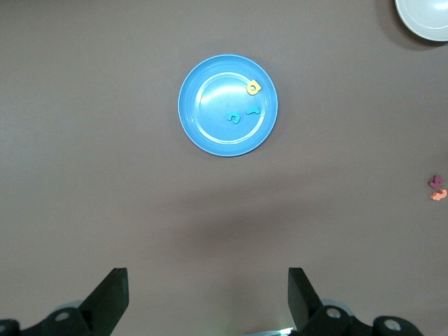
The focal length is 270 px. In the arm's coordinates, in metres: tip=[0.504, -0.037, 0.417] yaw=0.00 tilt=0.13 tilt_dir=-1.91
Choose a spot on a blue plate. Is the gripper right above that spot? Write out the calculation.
Blue plate: pixel (227, 111)
Going straight down, the gripper lands at: (230, 158)
Error right in the image ≈ -0.004 m
Error up in the image ≈ 0.097 m
Image right, in the arm's axes = (cos(yaw), sin(yaw)) = (cos(0.00), sin(0.00)) = (1.000, 0.000)
Image up, in the arm's axes = (-sin(yaw), cos(yaw)) = (0.000, 1.000)
Move = error right · image right + error up · image up = -0.004 · (1.000, 0.000) + 0.097 · (0.000, 1.000) = (-0.004, 0.097) m
New position = tip + move = (0.504, -0.037) + (-0.004, 0.097) = (0.500, 0.060) m
Length of the move = √((-0.004)² + 0.097²) = 0.097 m
Lined up (within 0.02 m)? 0.097 ≥ 0.02, so no
